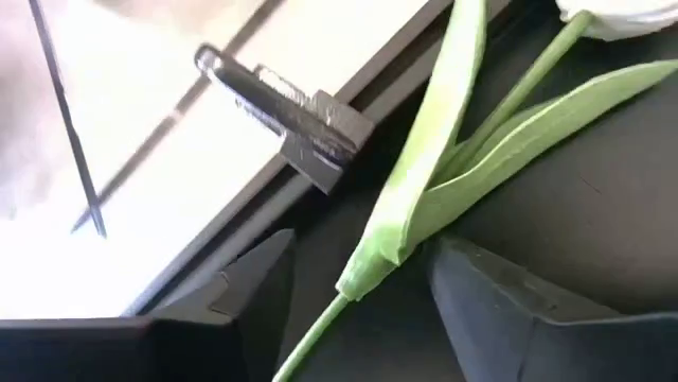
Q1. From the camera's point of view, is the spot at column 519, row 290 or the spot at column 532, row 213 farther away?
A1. spot at column 532, row 213

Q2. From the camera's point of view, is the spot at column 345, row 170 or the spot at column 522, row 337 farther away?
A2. spot at column 345, row 170

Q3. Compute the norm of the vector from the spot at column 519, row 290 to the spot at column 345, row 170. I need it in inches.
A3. 2.1

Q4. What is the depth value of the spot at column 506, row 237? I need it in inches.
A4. 4.0

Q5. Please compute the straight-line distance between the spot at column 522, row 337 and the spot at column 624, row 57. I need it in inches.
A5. 3.1

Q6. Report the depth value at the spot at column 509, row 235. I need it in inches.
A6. 4.0

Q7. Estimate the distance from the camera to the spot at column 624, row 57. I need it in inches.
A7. 3.5

